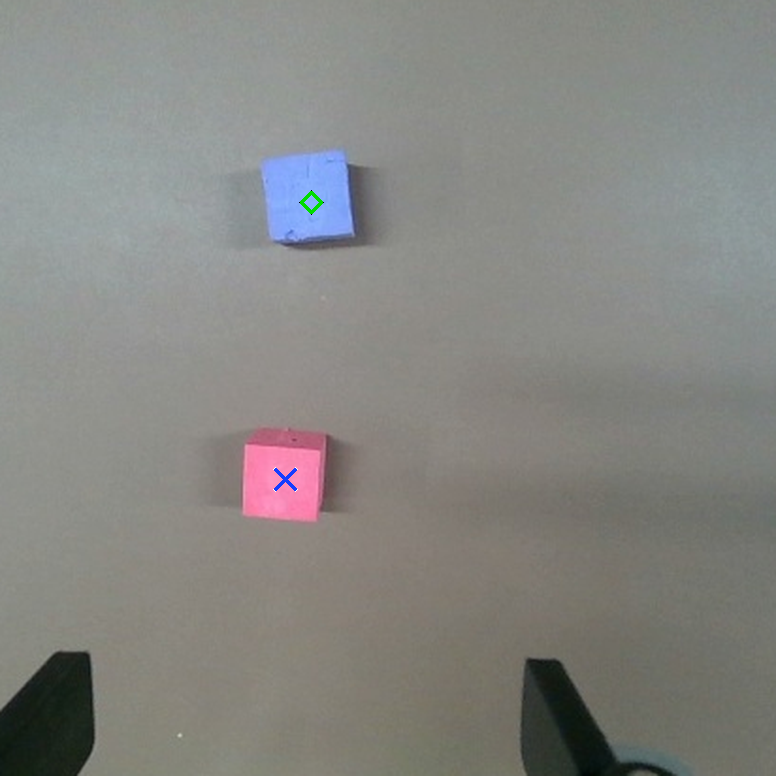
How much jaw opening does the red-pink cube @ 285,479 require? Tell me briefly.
My estimate is 2.5 inches.
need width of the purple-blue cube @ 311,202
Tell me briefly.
roughly 2.4 inches
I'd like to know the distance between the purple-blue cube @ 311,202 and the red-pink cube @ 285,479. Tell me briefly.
Somewhere around 8.3 inches.
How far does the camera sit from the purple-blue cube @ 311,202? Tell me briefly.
It's roughly 21.0 inches from the lens.
